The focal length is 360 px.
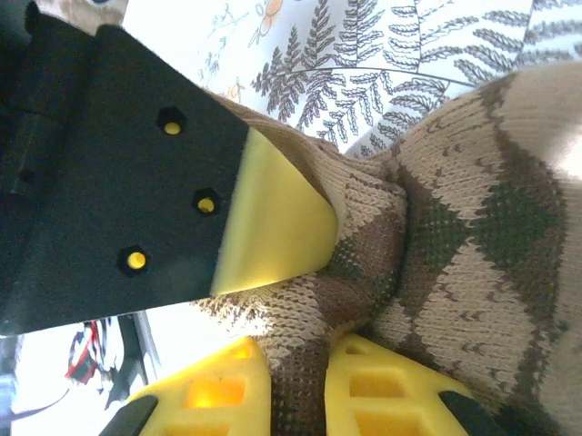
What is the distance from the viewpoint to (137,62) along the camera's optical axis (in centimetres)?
6.7

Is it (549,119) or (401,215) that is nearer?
(549,119)

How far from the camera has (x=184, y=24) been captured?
0.822 feet

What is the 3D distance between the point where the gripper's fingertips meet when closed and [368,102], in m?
0.078

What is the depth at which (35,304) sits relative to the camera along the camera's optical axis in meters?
0.058

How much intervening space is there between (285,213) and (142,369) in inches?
8.03

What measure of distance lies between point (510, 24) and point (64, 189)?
0.335 ft

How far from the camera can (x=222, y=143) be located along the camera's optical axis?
7.2 cm

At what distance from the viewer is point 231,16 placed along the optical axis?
0.640ft

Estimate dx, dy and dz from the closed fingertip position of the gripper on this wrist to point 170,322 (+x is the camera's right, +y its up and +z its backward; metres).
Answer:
(-0.072, -0.025, -0.109)

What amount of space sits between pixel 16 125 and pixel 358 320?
0.259 ft

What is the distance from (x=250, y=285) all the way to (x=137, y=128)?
0.038 meters

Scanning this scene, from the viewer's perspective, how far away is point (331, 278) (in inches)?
3.30

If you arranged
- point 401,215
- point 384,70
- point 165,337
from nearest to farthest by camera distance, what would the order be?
point 401,215 → point 384,70 → point 165,337

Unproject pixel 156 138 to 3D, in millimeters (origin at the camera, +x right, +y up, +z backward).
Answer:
(-26, 15, -67)

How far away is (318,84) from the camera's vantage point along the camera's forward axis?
0.132 m

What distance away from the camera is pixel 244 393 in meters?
0.069

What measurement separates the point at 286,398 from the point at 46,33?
0.082 meters

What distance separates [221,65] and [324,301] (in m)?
0.163

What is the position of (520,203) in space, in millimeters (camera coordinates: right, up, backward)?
(41, 3, -64)

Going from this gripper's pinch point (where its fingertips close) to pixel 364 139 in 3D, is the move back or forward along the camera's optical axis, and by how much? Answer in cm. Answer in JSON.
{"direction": "forward", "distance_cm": 1.9}

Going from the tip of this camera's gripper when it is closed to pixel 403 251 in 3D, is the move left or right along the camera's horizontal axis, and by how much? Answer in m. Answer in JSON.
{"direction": "right", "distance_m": 0.025}

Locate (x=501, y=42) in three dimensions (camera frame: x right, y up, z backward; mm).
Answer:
(50, 42, -84)

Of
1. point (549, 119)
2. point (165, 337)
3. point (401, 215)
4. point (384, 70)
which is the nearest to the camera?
point (549, 119)

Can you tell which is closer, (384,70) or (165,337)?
(384,70)

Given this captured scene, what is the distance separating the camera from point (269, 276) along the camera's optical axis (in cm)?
7.7

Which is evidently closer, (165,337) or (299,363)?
(299,363)
